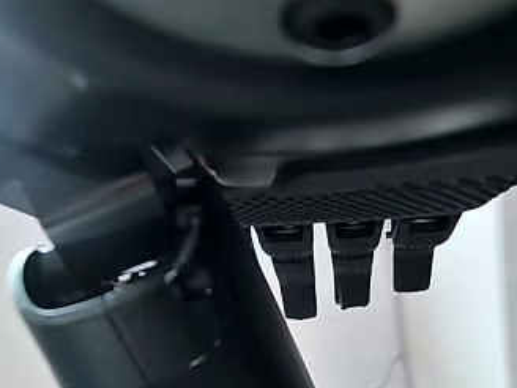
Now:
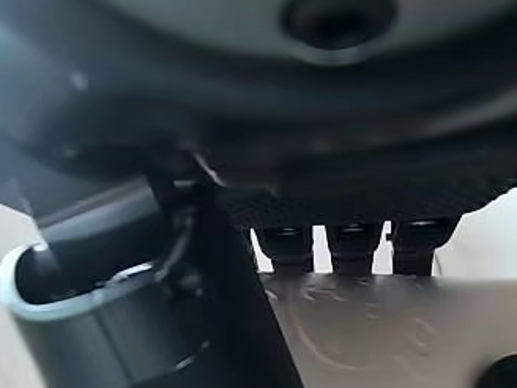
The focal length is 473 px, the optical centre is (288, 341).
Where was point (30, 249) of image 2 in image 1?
on the gripper
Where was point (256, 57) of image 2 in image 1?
on the gripper
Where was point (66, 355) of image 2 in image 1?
on the gripper
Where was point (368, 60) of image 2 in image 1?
on the gripper
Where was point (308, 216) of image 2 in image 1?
on the gripper
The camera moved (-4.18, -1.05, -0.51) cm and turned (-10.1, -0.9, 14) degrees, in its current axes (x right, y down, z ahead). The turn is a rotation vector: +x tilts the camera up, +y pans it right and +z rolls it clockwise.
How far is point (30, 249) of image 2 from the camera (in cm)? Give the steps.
In image 1: it moves with the camera, so can't triangulate
Estimated depth ≈ 6.2 cm
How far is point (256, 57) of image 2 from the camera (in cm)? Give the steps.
In image 1: it moves with the camera, so can't triangulate
Estimated depth ≈ 4.3 cm
